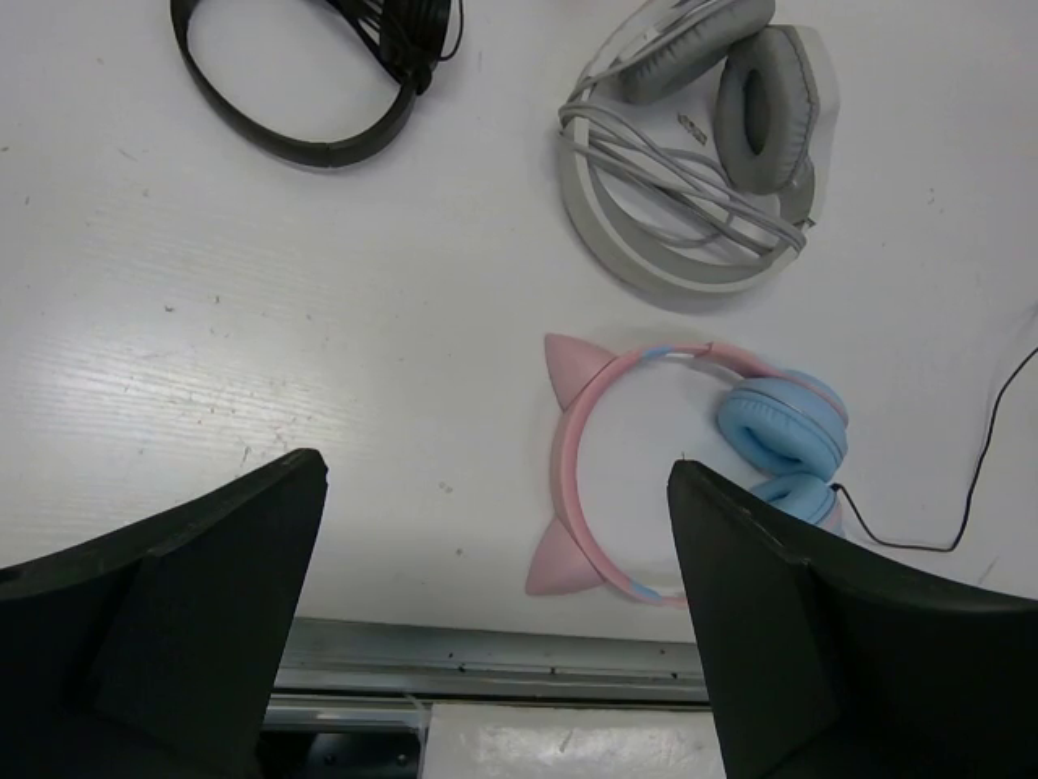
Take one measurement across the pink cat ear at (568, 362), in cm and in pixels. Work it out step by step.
Real size ~ 4.3 cm
Edges: (544, 339), (589, 382)
Apparent size = sqrt((589 - 544)**2 + (382 - 339)**2) = 62 px
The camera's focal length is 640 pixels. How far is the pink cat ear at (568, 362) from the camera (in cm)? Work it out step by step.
Distance = focal length * real size / apparent size = 640 * 4.3 / 62 = 44.4 cm
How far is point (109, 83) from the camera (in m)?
0.361
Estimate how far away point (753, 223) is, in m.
0.440
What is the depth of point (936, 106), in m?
0.595
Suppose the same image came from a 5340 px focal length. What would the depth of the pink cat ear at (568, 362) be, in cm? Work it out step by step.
Distance = focal length * real size / apparent size = 5340 * 4.3 / 62 = 370.4 cm
